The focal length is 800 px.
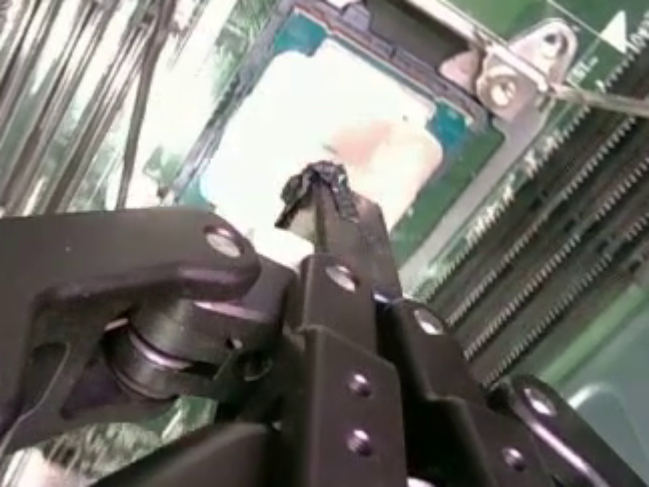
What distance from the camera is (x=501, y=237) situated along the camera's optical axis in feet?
0.638

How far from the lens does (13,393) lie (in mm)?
70

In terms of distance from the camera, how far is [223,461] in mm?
80

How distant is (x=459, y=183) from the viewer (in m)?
0.187

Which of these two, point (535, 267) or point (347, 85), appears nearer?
point (347, 85)

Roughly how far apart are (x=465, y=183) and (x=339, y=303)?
0.272ft

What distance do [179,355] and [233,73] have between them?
0.082m

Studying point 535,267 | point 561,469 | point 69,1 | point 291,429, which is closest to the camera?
point 291,429

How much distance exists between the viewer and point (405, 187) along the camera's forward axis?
0.590 feet

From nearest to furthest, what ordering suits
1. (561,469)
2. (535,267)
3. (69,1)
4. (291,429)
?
(291,429)
(561,469)
(69,1)
(535,267)

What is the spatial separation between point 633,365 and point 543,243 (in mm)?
39

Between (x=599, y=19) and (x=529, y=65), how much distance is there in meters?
0.017

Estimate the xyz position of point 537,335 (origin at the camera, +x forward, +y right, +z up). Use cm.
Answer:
(20.9, 5.5, -2.4)

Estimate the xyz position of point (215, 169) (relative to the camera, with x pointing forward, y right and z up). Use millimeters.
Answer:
(177, -24, 16)

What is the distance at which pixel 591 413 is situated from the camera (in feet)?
0.673

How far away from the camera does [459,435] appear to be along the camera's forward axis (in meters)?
0.096

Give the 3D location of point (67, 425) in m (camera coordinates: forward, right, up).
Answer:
(0.100, -0.033, -0.024)

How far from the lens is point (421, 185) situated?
0.183 metres

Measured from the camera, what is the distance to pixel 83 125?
6.99 inches

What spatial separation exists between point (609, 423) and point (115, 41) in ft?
0.484

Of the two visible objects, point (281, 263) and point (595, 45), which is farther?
point (595, 45)
